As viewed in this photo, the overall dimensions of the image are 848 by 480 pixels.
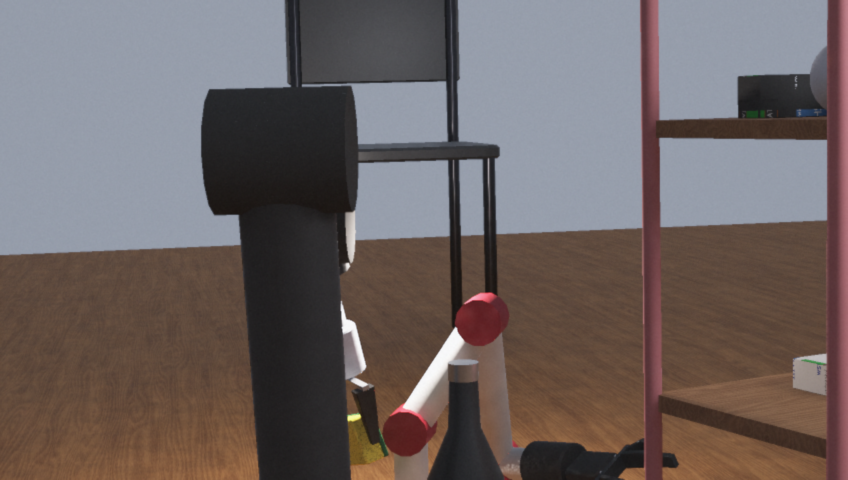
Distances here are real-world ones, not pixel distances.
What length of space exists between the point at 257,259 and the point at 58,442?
132.7cm

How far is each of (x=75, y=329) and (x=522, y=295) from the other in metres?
1.254

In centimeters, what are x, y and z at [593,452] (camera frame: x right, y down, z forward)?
(21.9, 27.5, 181.3)

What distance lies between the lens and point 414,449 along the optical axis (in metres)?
1.749

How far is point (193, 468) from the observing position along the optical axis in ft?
7.111

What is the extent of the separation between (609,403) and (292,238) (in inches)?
59.16

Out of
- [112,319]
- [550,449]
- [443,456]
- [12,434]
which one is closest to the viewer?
[443,456]

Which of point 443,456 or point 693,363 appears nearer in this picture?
point 443,456

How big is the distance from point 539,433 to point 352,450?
0.714 metres

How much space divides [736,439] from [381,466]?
0.582 meters

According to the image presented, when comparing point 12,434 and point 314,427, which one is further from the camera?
point 12,434

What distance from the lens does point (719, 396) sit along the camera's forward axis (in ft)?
4.274

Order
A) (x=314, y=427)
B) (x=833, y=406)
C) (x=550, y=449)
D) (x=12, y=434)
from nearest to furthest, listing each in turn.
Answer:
(x=833, y=406) < (x=314, y=427) < (x=550, y=449) < (x=12, y=434)

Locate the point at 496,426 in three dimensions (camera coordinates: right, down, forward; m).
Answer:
(0.095, 0.245, 1.846)

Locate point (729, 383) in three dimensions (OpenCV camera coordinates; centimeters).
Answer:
(29.6, 13.9, 136.1)

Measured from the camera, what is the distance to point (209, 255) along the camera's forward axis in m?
5.366

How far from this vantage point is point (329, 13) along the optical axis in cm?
335.7

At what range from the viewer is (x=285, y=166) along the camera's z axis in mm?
1124

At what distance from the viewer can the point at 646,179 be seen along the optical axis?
4.258ft

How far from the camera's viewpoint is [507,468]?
74.18 inches

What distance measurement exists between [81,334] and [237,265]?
4.916ft

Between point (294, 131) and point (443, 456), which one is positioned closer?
point (294, 131)

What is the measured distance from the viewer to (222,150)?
1.123 m
